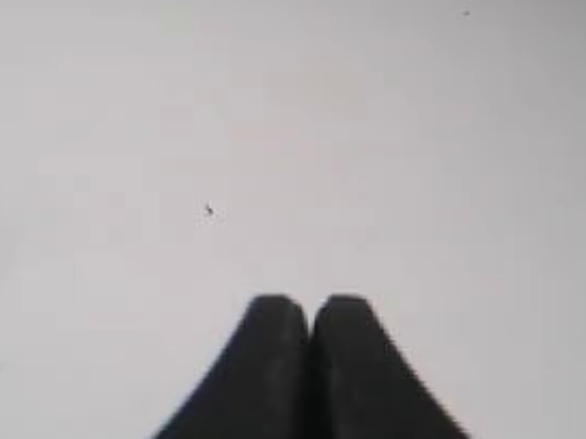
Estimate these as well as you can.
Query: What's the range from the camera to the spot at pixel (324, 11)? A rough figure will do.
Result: 23 inches from the camera.
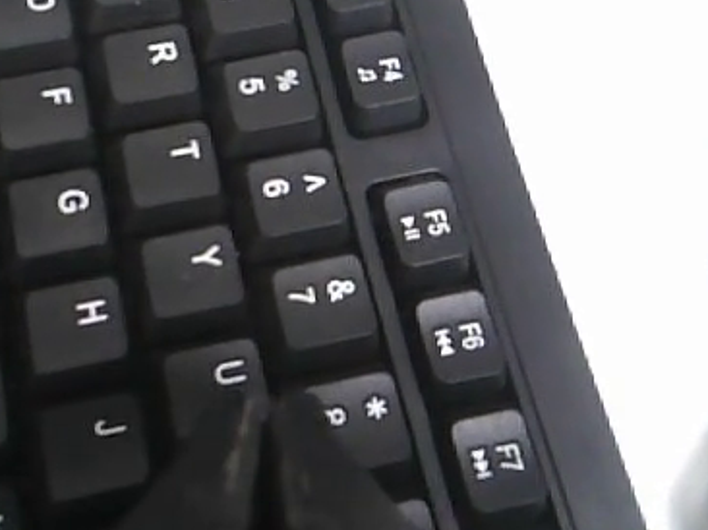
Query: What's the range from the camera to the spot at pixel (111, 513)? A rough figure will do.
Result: 5 inches from the camera.
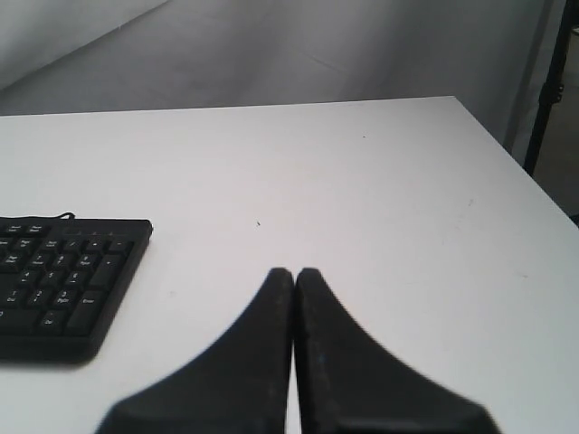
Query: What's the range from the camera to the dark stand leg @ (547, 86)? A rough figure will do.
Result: 34 inches from the camera.
